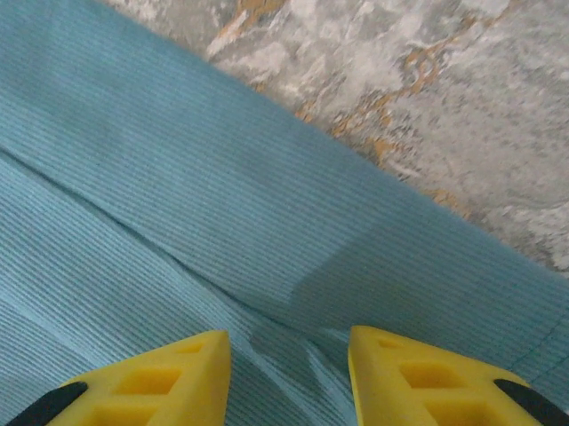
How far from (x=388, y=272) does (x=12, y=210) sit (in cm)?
11.3

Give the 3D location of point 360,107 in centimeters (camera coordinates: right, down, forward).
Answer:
(2.1, -3.0, 9.8)

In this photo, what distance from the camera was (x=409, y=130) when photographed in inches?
3.84

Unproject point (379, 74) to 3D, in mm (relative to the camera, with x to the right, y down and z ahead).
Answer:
(26, -39, 97)

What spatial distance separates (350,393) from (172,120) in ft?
0.30

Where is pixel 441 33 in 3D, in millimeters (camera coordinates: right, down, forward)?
(43, -50, 94)

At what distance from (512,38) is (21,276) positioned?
156 mm

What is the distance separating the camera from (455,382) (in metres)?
0.07

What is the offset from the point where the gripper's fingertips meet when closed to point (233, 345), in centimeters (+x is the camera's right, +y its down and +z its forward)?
(-1.6, 0.3, 0.6)

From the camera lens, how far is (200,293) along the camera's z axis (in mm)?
101

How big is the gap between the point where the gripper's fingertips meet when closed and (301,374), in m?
0.01

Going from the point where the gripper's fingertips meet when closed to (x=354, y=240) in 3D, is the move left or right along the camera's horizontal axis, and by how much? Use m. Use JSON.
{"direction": "right", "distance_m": 0.018}

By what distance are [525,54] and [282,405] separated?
0.12m

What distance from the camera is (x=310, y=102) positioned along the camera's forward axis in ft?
0.33

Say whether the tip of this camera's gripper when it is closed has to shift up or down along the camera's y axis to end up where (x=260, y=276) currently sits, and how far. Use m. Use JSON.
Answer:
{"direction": "up", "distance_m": 0.018}

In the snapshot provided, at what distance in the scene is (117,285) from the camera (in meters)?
0.10

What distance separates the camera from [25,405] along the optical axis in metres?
0.11

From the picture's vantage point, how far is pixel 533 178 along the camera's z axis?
0.315 feet

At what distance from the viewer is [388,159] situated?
0.10m

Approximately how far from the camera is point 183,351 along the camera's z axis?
79 mm

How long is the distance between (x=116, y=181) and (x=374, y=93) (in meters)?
0.08

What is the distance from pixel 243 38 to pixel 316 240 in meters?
0.06
